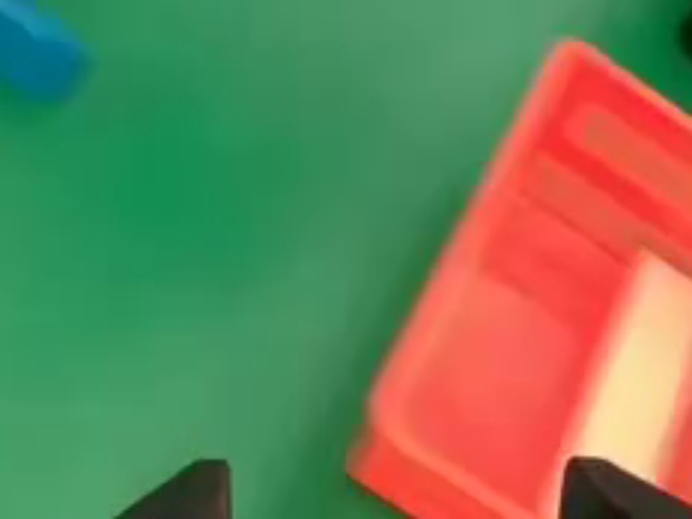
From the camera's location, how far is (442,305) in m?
0.24

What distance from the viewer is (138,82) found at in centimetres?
30.9

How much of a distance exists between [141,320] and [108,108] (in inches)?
2.83

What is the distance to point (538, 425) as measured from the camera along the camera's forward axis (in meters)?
0.30

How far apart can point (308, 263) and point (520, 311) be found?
2.83 inches

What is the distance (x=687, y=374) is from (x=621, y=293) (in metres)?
0.04

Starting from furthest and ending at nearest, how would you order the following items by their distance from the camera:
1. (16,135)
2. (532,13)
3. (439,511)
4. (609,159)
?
(532,13), (609,159), (16,135), (439,511)

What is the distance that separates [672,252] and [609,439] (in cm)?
7.7

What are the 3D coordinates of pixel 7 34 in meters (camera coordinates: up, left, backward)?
(0.063, 0.095, -0.274)

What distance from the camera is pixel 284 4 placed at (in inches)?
13.66

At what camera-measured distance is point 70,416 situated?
0.25 m

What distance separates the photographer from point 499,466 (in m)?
0.29

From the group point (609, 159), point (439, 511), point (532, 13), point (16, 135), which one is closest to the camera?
point (439, 511)

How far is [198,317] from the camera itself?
278mm

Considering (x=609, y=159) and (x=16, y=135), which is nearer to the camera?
(x=16, y=135)

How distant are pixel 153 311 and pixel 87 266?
0.02m

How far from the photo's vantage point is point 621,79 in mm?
304

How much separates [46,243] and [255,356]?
67 mm

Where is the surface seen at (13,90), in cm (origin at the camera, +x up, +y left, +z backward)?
(5.0, 10.0, -29.1)

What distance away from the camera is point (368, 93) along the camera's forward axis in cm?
34.2

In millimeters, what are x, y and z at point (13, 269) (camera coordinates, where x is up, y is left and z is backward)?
(-3, 92, -264)

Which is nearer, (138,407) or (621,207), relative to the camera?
(138,407)

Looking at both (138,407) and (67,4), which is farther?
(67,4)
